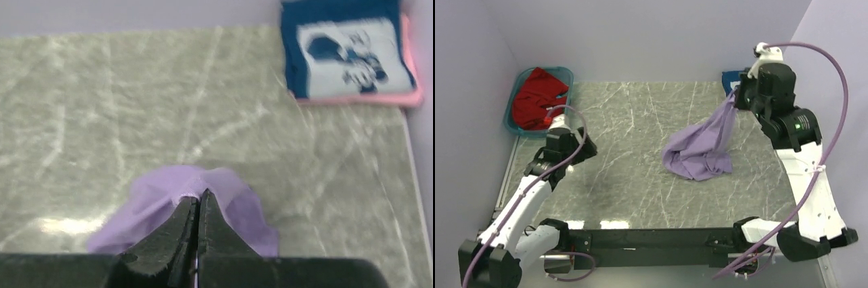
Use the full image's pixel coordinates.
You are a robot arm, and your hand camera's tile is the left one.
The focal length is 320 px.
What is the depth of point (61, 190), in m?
0.571
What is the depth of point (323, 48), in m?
0.559
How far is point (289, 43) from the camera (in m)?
0.573
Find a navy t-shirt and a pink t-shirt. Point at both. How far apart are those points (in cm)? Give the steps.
Navy t-shirt: pixel (347, 44), depth ≈ 55.7 cm
Pink t-shirt: pixel (359, 99), depth ≈ 56.2 cm
Gap in the image plane ≈ 9.9 cm
Depth gap = 56.2 − 55.7 = 0.5 cm
Total distance = √(gap in the image plane² + depth gap²) = √(9.9² + 0.5²) = 9.9 cm
